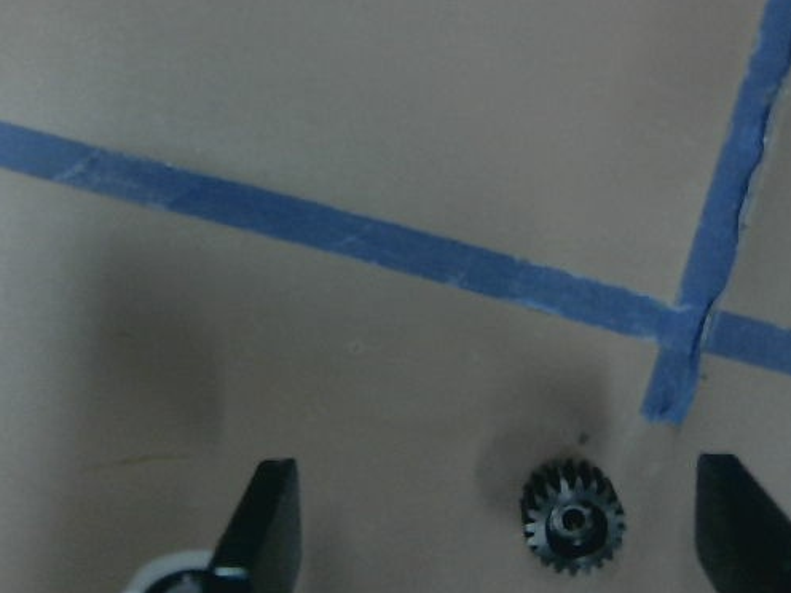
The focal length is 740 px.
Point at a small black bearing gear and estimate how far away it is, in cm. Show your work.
Position in the image: (571, 510)
Edges: (525, 524), (622, 509)
Size in pixels = sqrt((622 - 525)**2 + (524 - 509)**2) = 98 px
Actual size ~ 2.2 cm
Distance = focal length * actual size / size in pixels = 740 * 2.2 / 98 = 16.6 cm
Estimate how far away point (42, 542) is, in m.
0.171
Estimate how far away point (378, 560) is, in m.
0.170
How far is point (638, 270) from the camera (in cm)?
16.3
